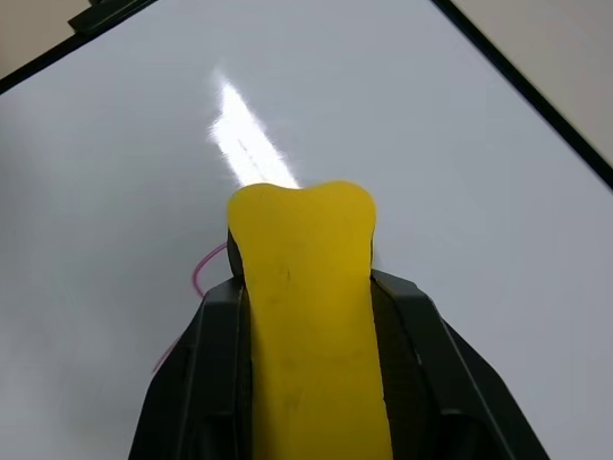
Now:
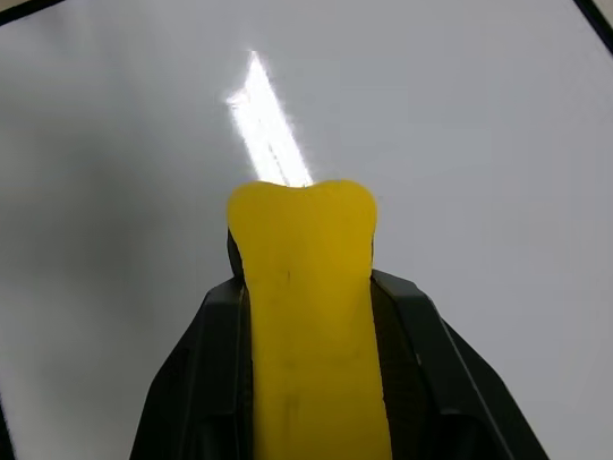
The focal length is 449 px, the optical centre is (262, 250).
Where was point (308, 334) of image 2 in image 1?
moved
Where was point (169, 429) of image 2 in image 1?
on the gripper
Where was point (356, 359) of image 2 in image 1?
moved
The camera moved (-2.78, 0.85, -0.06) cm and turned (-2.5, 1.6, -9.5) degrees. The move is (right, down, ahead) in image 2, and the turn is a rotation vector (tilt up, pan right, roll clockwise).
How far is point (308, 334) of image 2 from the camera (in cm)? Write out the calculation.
In image 1: it moved, so can't triangulate
Depth by eye ≈ 8.3 cm
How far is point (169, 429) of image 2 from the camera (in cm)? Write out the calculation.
In image 1: it moves with the camera, so can't triangulate
Depth by eye ≈ 6.1 cm
